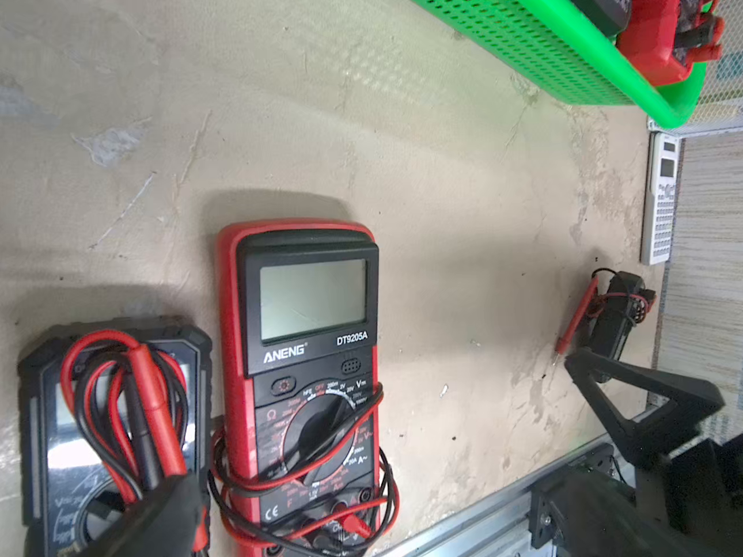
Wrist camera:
Input: If the big red multimeter at column 303, row 370 were moved to the opposite side of the gripper, would it then be to the right of the gripper from the camera's view?
Output: Yes.
Input: Moving straight at a fixed speed, which of the big red multimeter at column 303, row 370 or the small black multimeter at column 618, row 315 would take the camera fewer seconds to touch?
Output: The big red multimeter.
Input: Which sideways nudge to the big red multimeter at column 303, row 370 is the risky one with the small black multimeter at column 618, row 315 nearby, right or left from the camera's view?
Output: Right.
Input: Assuming they are the same real size, which would fill less of this camera's frame, the small black multimeter at column 618, row 315 or the big red multimeter at column 303, row 370?
Output: The small black multimeter.
Input: Which side of the image has the small black multimeter at column 618, row 315 in it, left or right?
Output: Right.
